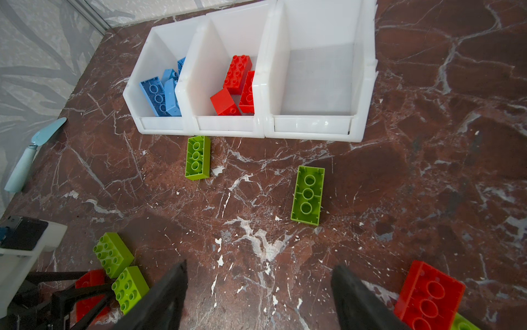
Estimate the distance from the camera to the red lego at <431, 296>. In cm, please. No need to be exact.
16

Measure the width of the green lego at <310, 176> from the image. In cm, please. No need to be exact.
3

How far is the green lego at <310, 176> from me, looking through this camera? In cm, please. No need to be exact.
23

